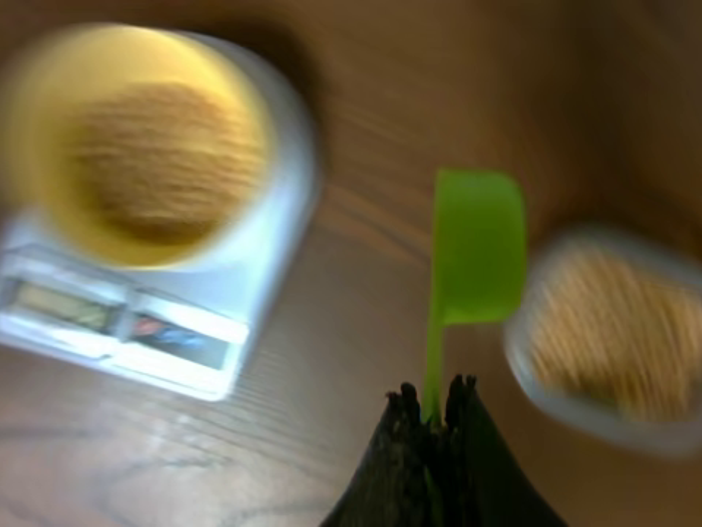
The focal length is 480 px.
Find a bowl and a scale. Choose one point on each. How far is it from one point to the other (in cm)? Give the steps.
Bowl: pixel (571, 407), depth ≈ 30.2 cm
Scale: pixel (155, 327), depth ≈ 30.6 cm
Gap in the image plane ≈ 27.2 cm
Depth gap = 30.6 - 30.2 = 0.4 cm
Straight-line distance = sqrt(gap in the image plane^2 + depth gap^2) = sqrt(27.2^2 + 0.4^2) = 27.2 cm
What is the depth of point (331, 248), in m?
0.340
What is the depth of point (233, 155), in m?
0.282
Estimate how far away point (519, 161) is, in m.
0.359
